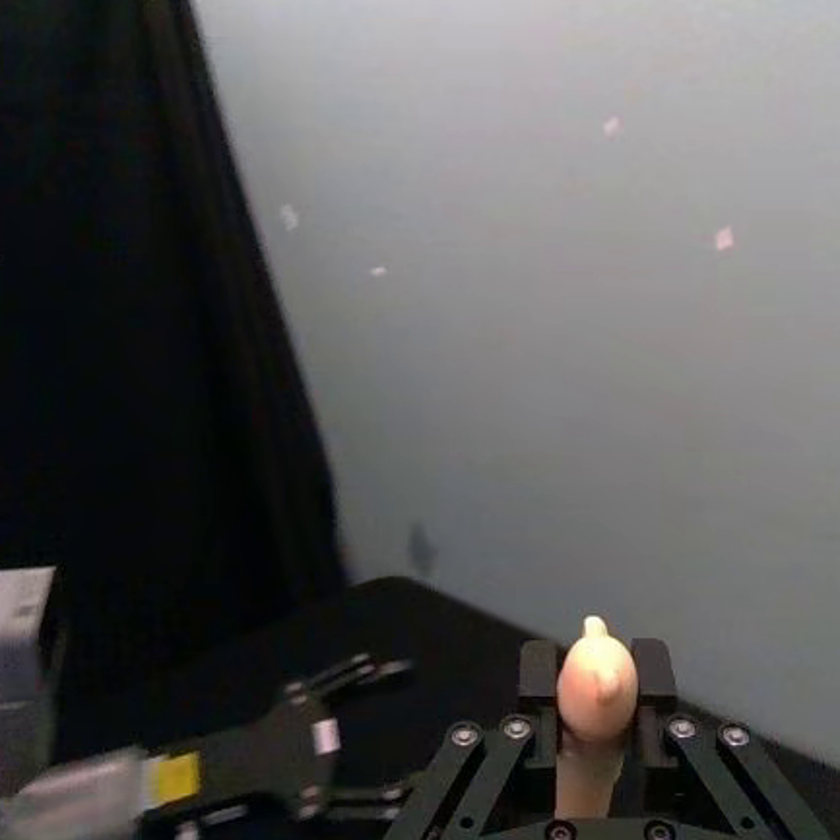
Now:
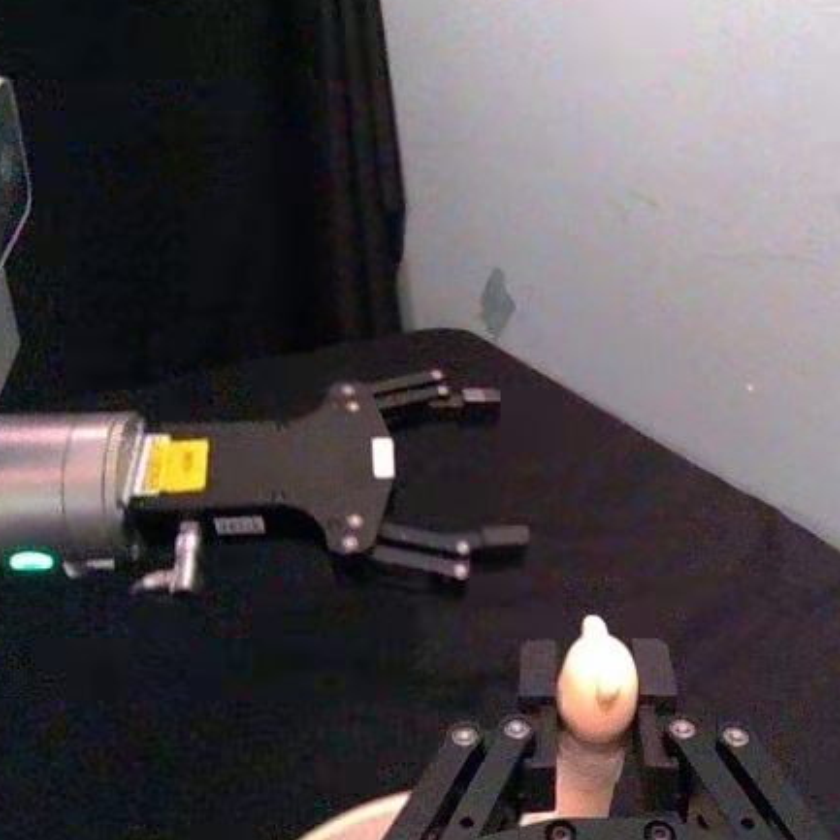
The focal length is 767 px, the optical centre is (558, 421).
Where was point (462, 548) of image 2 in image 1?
[395, 793]
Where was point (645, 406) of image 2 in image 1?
[553, 620]
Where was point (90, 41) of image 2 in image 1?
[51, 408]
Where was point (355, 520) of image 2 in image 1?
[312, 791]
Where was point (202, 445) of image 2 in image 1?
[193, 757]
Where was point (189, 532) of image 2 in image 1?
[186, 830]
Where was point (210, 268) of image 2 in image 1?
[169, 568]
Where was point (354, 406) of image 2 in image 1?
[299, 699]
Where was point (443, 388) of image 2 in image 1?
[367, 667]
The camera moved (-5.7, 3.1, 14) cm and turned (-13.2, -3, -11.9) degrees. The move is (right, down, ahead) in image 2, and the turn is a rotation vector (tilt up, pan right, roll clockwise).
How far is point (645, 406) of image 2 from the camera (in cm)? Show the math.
Match in image 1: (553, 620)
Lens distortion: small
With the camera's turn undone = (553, 620) rotated by (13.2, 3, 11.9) degrees = (571, 439)
Disparity in x = 571 - 645 = -74 px
Pixels from centre = 571 - 558 = 13 px
Depth = (focal length * move right - pixels from centre * move ahead) / disparity = (767 * (-5.7) - 13 * 14) / (-74) = (-4371.9 - 182) / (-74) = -4553.9 / (-74) = 61.5 cm
